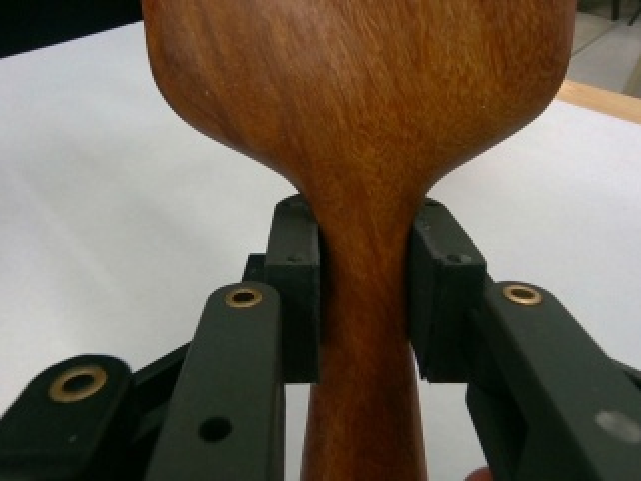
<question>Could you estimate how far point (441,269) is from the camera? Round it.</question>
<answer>8 cm</answer>
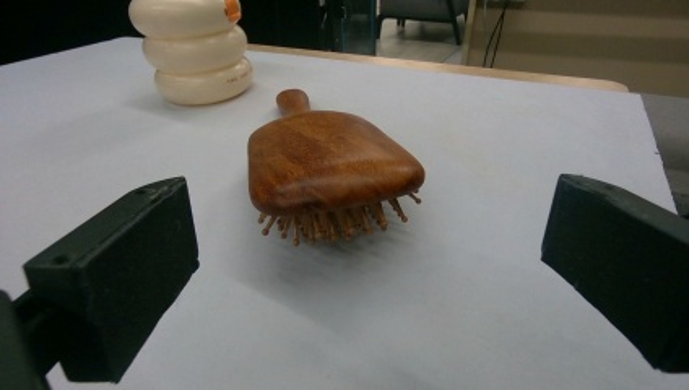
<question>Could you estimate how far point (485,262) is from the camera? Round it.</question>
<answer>18 cm</answer>
